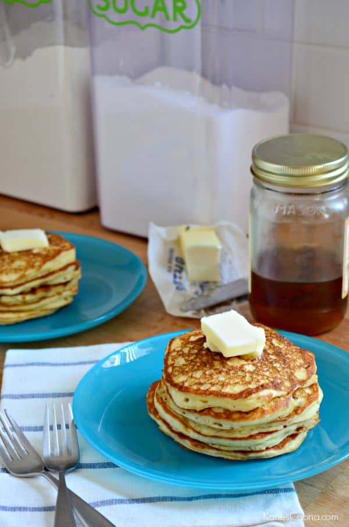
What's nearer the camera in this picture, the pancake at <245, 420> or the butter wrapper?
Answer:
The pancake.
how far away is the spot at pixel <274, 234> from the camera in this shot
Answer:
87.2 cm.
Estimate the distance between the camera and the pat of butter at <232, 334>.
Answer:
73.2 cm.
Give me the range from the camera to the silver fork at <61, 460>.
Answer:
72.6 cm.
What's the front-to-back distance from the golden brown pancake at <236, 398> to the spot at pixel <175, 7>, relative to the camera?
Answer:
24.5 cm.
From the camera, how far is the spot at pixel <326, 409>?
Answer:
76.6 cm.
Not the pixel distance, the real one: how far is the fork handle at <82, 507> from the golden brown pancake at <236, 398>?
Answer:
11.4 cm.
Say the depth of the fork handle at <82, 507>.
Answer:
68.1 cm.
